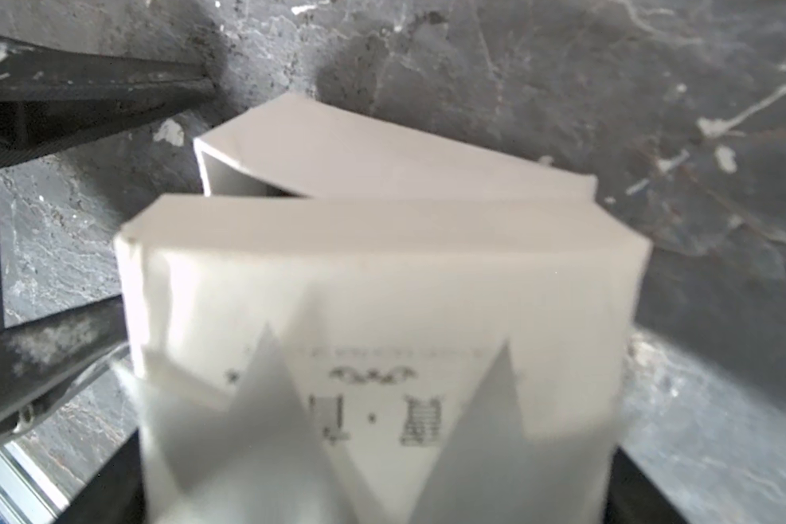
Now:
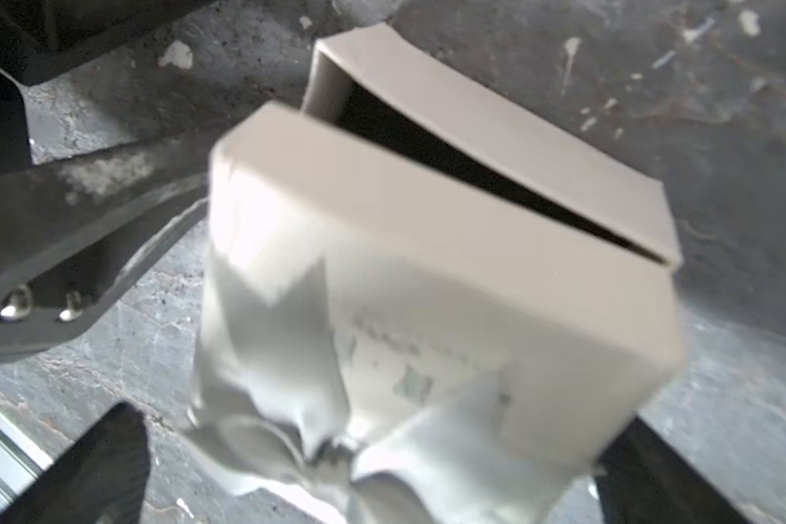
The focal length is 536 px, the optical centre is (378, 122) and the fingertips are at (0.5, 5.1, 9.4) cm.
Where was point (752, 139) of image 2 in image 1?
[730, 277]
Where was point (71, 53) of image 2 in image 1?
[40, 147]
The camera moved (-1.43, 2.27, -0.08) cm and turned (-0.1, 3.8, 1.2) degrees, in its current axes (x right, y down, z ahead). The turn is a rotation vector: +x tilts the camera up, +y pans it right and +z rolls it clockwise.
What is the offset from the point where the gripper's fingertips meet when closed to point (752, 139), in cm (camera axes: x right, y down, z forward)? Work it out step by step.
Match in image 1: (730, 277)
Lens distortion: small
Without the rotation = (730, 277) rotated by (0.1, -3.8, -1.2) degrees = (684, 263)
Shift in y = 263 - 139 = 124 px
Pixels from centre = 263 - 122 = 141 px
Depth = (focal length × move down - pixels from centre × move ahead) / shift = (536 × 2.27 - 141 × (-0.08)) / 124 = (1216.72 - (-11.28)) / 124 = 1228 / 124 = 9.9 cm
Right of the camera = (x - centre x) × depth / focal length = (752 - 378) × 9.9 / 536 = 6.9 cm
Down from the camera = (y - centre y) × depth / focal length = (139 - 122) × 9.9 / 536 = 0.3 cm
Offset = (right, down, depth) - fingertips = (6.9, 0.3, 9.9) - (0.5, 5.1, 9.4) = (6.4, -4.8, 0.5) cm
If I closed now, would that point be between the fingertips? no
